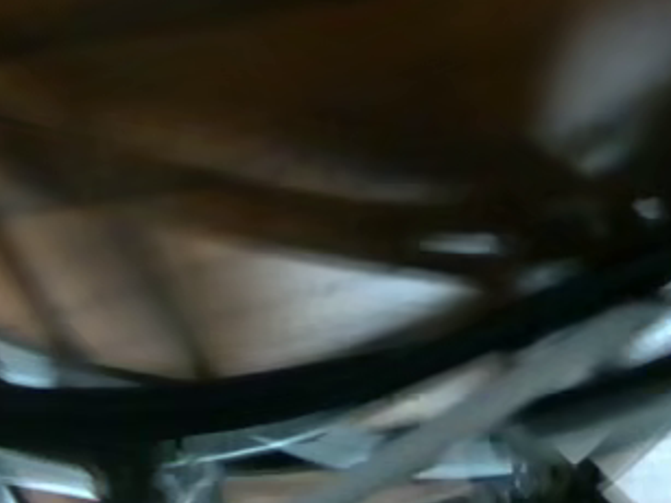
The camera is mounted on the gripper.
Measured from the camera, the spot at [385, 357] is 9 centimetres away.
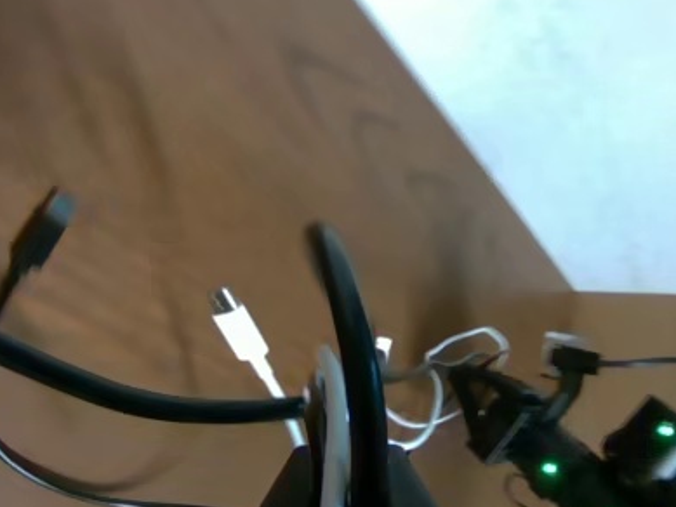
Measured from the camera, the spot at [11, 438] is 27 centimetres away.
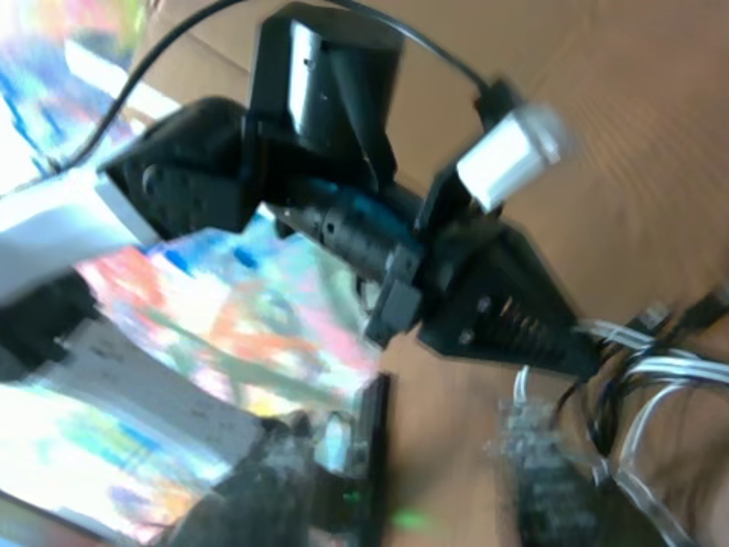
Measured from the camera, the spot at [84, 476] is 147 centimetres away.
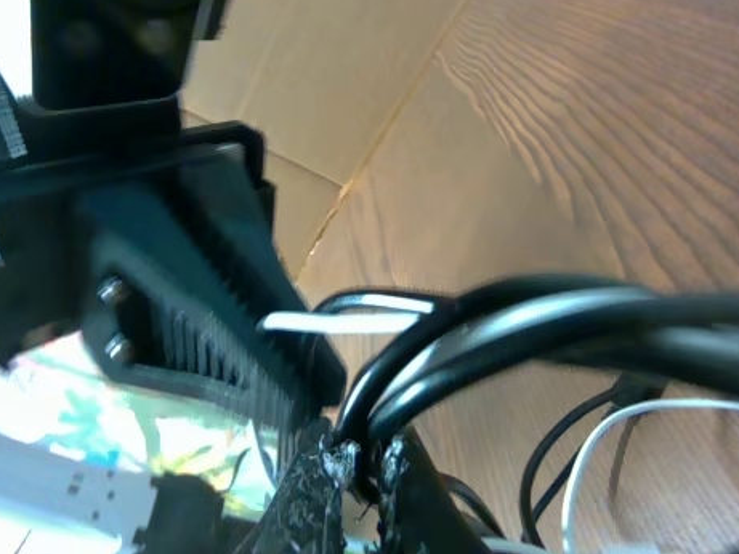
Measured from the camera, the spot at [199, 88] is 79 centimetres away.
